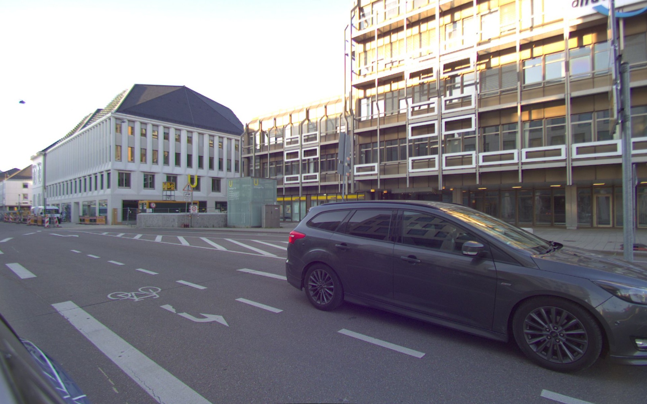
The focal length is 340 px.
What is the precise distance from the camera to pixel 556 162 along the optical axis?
20.3m

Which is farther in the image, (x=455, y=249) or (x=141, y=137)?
(x=141, y=137)

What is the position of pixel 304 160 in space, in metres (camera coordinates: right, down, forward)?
(-1.50, -4.20, 35.70)

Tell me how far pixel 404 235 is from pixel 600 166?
22.3 metres

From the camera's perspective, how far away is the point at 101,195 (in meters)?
42.6

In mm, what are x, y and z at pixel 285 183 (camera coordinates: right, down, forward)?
(-3585, -1891, 37168)

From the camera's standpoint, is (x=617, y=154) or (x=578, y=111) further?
(x=578, y=111)

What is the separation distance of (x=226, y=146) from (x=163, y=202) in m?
12.9

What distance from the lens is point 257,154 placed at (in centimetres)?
4494

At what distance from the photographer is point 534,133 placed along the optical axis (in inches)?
1008

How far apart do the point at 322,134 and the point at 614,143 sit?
2267 cm

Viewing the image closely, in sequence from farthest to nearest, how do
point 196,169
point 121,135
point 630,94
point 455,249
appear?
point 196,169 → point 121,135 → point 630,94 → point 455,249

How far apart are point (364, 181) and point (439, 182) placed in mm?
6900

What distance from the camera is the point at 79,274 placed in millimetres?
7250

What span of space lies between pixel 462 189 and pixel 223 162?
119 ft

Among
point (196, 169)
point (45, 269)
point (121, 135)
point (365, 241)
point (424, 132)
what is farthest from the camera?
point (196, 169)

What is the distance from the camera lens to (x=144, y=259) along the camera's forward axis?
936 cm

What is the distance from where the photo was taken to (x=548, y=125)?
2316 cm

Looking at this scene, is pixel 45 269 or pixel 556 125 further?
pixel 556 125

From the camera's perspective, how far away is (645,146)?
18.5m

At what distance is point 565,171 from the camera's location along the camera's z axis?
68.0ft

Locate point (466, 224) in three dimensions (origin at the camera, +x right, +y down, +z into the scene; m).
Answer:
(1.53, 0.23, 3.48)

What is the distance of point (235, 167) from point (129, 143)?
51.2 feet
